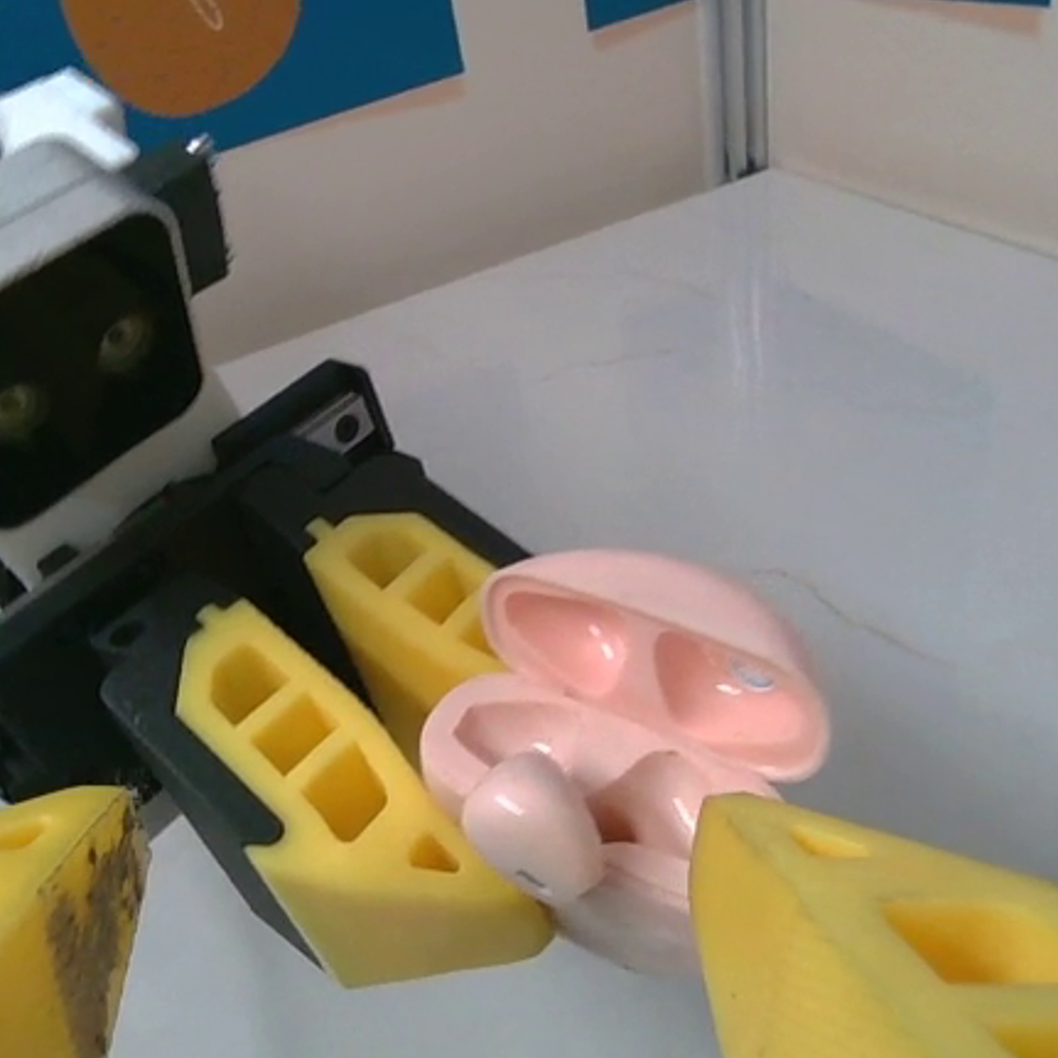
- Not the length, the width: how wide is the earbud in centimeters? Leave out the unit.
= 1.6
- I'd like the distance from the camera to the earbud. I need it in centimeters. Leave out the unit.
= 10.0
